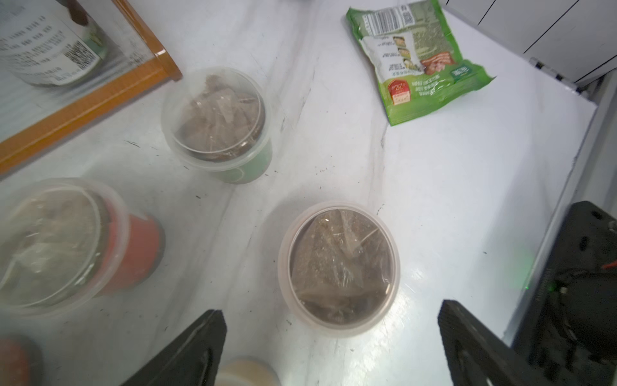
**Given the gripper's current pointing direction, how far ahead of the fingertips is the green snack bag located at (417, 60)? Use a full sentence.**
Along the tool axis, the green snack bag located at (417, 60) sits beyond the tool tip by 20.3 cm.

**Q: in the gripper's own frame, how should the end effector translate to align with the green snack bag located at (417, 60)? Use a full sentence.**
The horizontal and vertical correction to target the green snack bag located at (417, 60) is 10.8 cm right and 10.2 cm up.

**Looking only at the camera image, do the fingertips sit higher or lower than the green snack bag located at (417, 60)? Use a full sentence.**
In the camera image, the fingertips appear lower than the green snack bag located at (417, 60).

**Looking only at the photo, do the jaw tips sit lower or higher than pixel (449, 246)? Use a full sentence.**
The jaw tips are lower in the photo.

